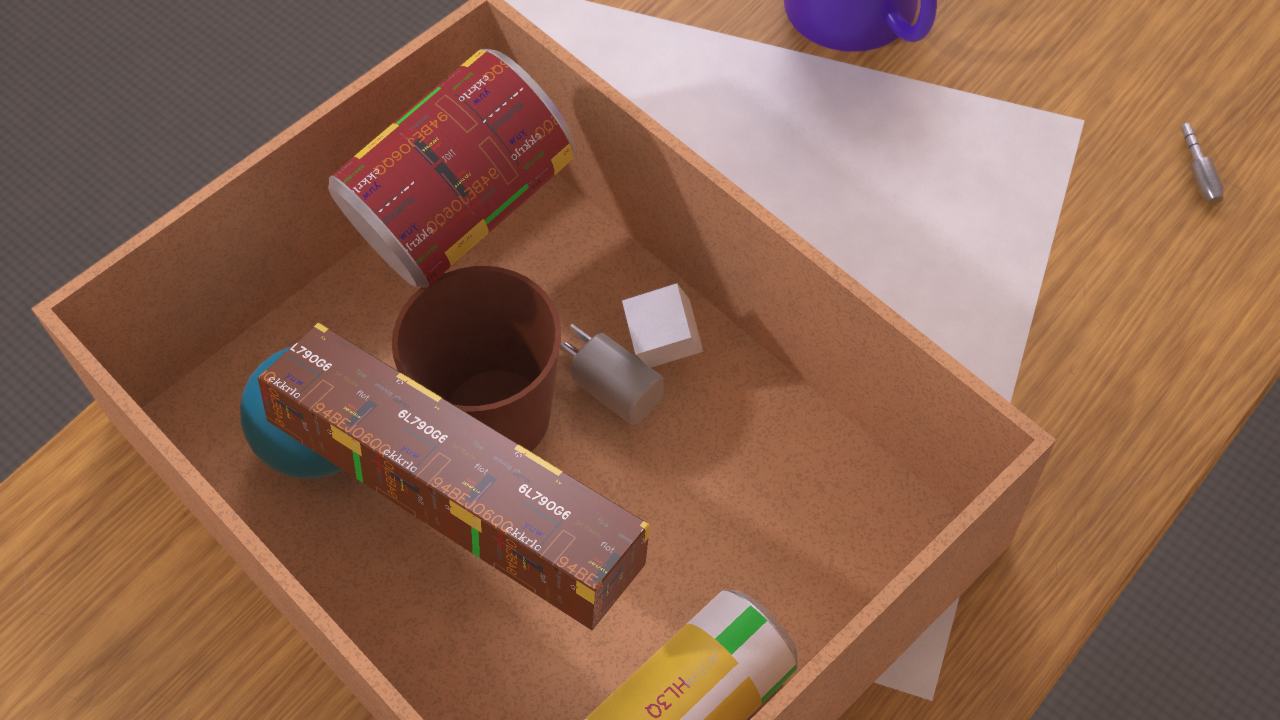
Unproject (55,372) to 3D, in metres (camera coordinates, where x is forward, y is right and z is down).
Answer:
(1.978, -0.750, 0.016)

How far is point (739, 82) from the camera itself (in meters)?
0.976

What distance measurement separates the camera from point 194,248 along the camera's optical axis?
81.3 centimetres

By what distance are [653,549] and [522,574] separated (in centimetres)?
11.7

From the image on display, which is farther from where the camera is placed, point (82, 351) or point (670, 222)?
point (670, 222)

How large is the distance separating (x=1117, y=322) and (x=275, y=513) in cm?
48.3

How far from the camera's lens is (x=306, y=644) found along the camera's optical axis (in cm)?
79.8

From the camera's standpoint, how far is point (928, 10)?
3.004 ft

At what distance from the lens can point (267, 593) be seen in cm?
78.9

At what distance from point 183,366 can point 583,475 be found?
23.7 centimetres

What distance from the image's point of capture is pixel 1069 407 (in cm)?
85.2

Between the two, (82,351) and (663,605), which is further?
(663,605)

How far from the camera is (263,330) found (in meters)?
0.891

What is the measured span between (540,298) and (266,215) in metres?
0.164

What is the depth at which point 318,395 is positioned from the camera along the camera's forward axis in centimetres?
74.1

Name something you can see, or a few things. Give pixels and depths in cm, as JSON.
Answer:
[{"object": "plug", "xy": [1203, 169], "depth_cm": 91.5}, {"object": "cube", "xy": [662, 325], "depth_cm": 81.8}]

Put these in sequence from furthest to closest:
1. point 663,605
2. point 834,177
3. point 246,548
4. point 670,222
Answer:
point 834,177
point 670,222
point 663,605
point 246,548

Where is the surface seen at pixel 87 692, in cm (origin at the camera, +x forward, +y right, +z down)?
(78.9, -28.3, 17.0)
